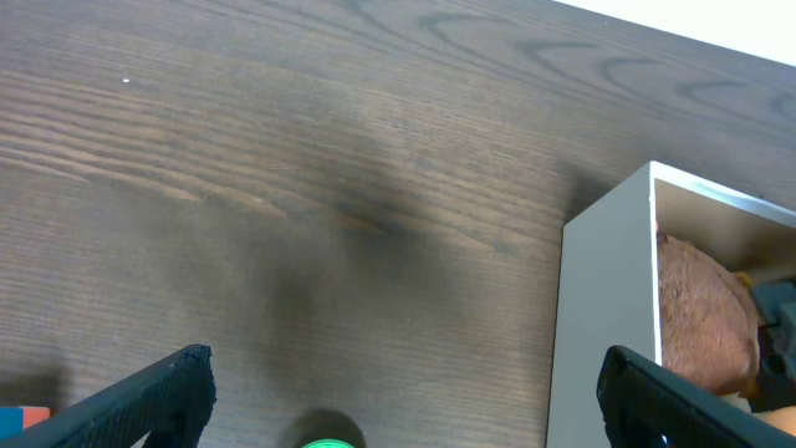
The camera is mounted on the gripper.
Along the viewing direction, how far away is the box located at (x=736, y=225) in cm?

28.2cm

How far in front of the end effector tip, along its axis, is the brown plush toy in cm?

12.6cm

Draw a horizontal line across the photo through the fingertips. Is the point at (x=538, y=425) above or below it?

below

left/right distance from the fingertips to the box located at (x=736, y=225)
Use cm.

23.7cm right

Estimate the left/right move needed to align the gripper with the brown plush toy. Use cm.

18.8cm right

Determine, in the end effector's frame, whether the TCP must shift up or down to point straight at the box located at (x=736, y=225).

down

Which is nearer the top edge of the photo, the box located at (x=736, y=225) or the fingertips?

the box located at (x=736, y=225)

